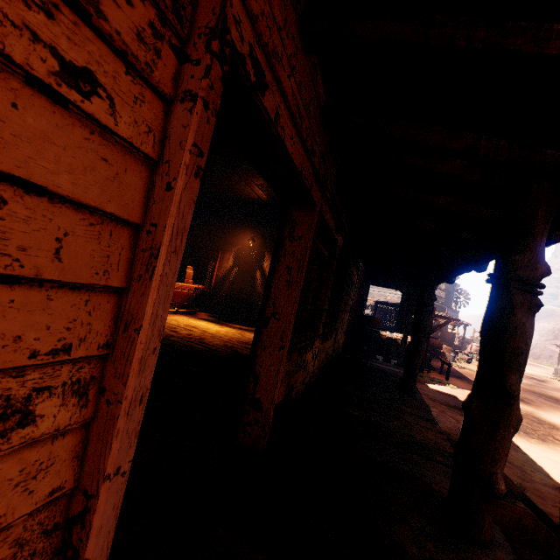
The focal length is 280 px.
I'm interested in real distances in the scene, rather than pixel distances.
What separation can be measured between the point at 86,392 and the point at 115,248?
0.45 m

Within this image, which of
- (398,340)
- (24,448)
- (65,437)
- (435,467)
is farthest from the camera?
(398,340)

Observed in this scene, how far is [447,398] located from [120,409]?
1206cm

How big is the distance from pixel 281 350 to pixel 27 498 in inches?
70.8

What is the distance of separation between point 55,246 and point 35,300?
141 mm

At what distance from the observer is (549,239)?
111 inches

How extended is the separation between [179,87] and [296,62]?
116cm

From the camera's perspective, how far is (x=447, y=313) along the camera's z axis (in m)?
27.9

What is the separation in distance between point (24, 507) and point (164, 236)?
0.82 m

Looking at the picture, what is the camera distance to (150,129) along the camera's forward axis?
2.89ft

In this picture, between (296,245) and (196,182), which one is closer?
(196,182)

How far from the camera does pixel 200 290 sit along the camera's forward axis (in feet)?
33.9

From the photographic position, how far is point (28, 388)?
71 centimetres

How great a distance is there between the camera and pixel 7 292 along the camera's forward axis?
0.63 metres

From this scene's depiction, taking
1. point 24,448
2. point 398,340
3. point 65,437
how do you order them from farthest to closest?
point 398,340 > point 65,437 > point 24,448

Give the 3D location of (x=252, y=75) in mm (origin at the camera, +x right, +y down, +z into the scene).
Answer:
(-113, -834, 1144)

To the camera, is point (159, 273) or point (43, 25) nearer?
point (43, 25)

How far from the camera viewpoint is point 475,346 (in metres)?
37.6

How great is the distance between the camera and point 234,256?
1077cm

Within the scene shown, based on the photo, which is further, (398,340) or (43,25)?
(398,340)

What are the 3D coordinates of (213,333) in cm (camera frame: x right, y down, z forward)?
(-165, 133, 690)

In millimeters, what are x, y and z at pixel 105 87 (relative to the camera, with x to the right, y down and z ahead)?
(-458, -504, 735)

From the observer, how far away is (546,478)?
5527 millimetres
